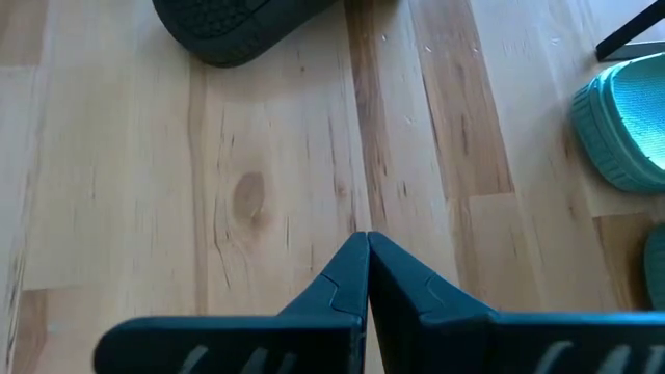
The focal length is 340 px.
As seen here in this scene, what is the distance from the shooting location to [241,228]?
181 millimetres

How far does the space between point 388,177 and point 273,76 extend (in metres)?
0.09

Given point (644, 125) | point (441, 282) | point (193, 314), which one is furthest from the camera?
point (644, 125)

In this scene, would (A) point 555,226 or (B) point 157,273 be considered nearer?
(B) point 157,273

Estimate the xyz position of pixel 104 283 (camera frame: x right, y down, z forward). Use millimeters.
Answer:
(-118, 48, 168)

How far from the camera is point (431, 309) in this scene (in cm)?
6.0

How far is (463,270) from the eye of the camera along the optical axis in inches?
7.28

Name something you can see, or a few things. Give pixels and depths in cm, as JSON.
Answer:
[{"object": "green slide", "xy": [623, 124], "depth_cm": 18.0}]

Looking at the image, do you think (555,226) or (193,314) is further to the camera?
(555,226)

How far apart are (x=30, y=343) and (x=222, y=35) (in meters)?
0.18

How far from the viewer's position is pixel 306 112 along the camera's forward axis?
200 mm

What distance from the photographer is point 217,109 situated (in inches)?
7.73

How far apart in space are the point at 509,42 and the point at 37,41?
0.30m

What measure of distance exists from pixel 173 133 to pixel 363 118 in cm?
11.0

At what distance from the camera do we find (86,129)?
187mm

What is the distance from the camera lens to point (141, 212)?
178 millimetres

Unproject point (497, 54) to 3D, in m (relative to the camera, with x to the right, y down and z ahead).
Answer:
(0.106, -0.089, 0.222)

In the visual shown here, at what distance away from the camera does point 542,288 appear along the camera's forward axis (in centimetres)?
18.6
